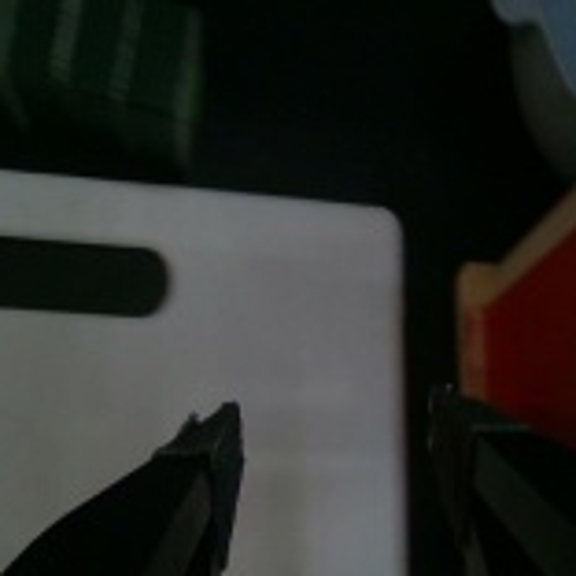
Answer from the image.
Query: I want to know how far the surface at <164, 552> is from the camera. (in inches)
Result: Roughly 3.3 in.
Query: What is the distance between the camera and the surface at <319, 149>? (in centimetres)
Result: Around 27.6 cm.
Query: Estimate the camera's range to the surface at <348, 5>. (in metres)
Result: About 0.296 m from the camera.
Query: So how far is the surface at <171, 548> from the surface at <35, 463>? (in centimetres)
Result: Somewhere around 16.9 cm.
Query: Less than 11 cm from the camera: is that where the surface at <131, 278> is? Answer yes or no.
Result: no
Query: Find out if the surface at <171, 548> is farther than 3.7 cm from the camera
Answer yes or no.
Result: yes
